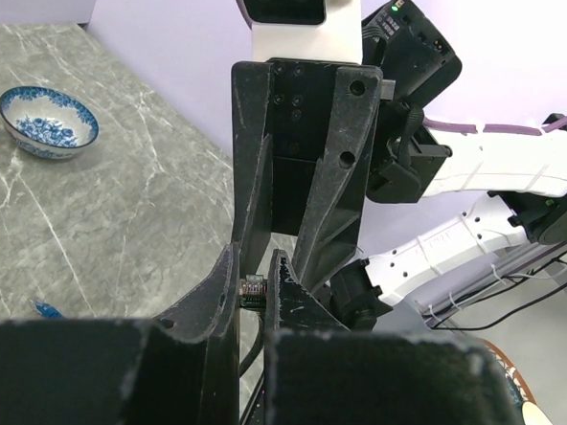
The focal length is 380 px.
So how far away from us is the surface at (499, 238) in this picture?
Answer:
0.452 m.
So how far away from us is the surface at (374, 100) in this picture?
Answer:
0.172 m.
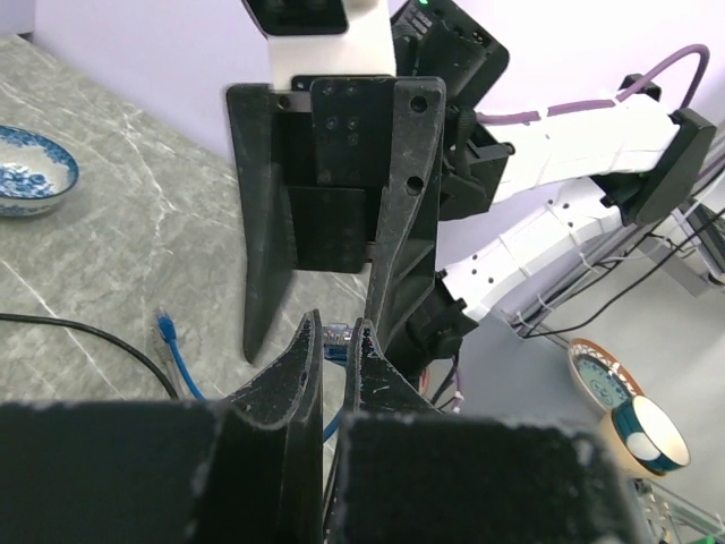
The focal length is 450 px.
So how far away from us is the surface at (221, 175) in this picture?
Answer:
0.723 m.
So how far away from us is the surface at (442, 96) in this picture?
Answer:
0.180 m.
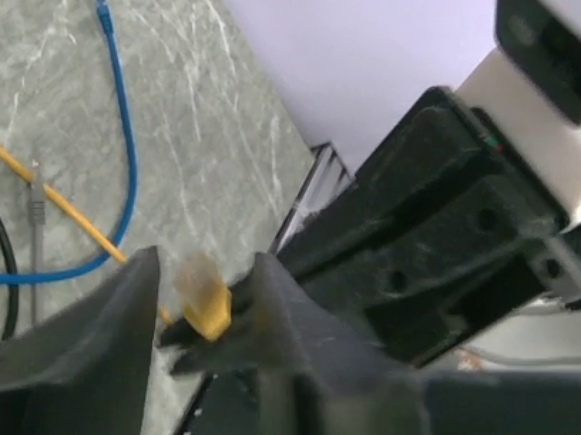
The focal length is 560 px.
So how far away from us is the surface at (227, 219) in this picture?
Answer:
0.545 m.
So how far away from us is the surface at (198, 182) in this picture?
Answer:
0.522 m.
